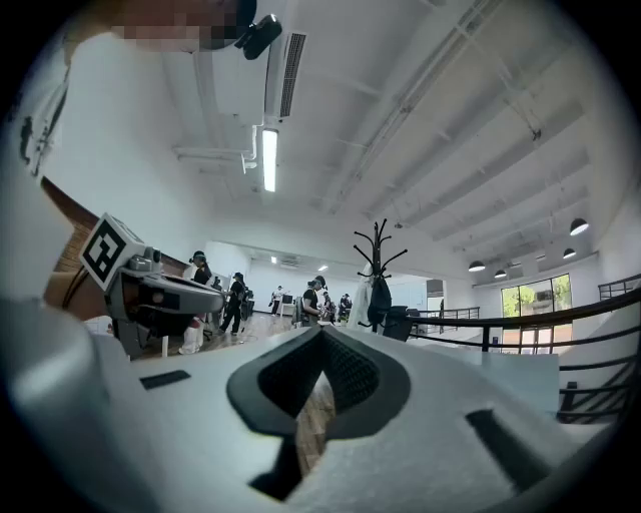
**Question:** what depth is the spot at (377, 264) at
Use m. Just the number.
**Answer:** 0.98

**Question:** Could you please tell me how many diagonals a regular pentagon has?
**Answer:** A regular pentagon has five diagonals.

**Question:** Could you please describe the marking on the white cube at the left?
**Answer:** It has a black and white square pattern, like a fiducial marker.

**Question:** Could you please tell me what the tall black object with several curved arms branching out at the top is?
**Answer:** A coat rack

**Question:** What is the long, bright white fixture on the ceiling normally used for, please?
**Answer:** Lighting the room

